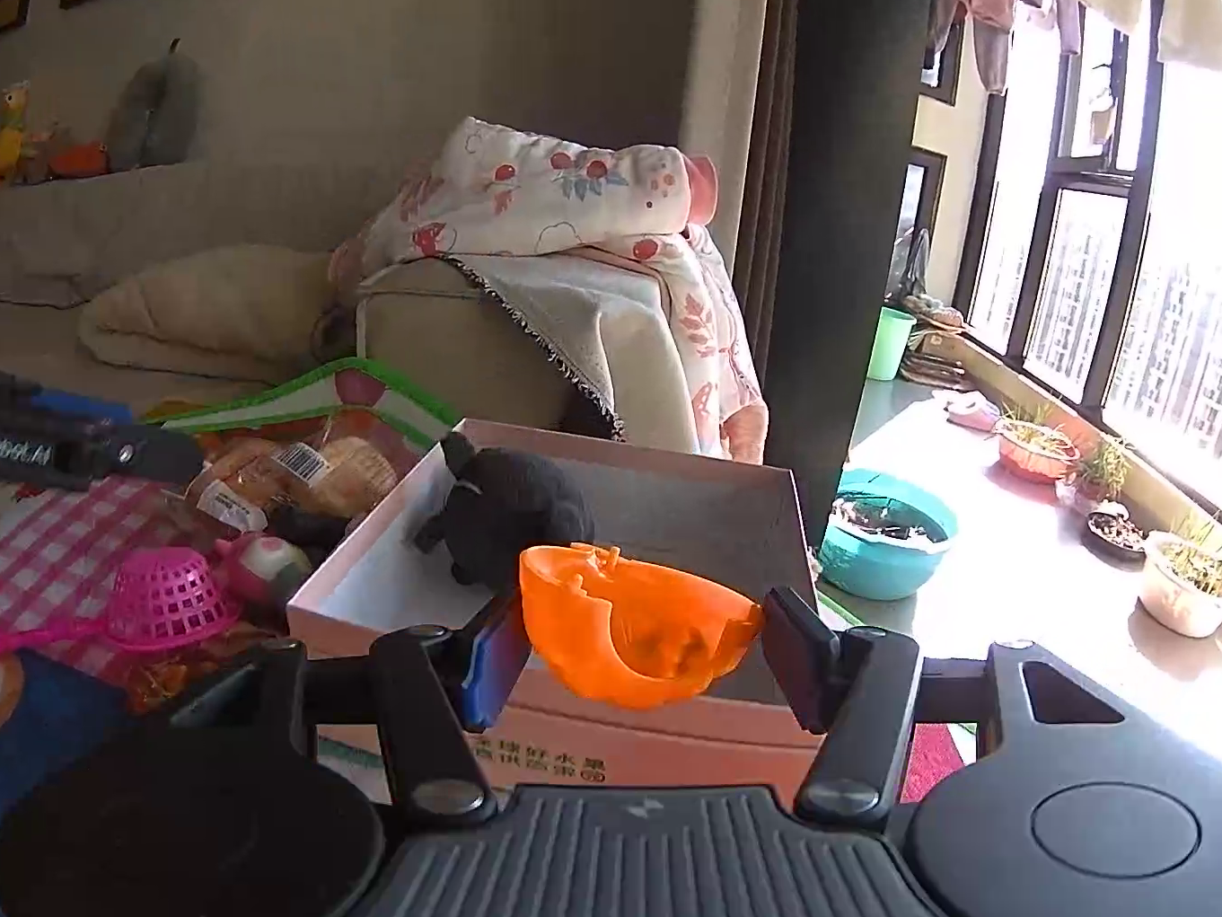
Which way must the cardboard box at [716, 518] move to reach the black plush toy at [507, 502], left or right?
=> left
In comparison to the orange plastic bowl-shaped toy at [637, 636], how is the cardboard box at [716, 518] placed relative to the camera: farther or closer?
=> farther
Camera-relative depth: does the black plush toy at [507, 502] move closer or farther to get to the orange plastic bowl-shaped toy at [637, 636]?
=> closer
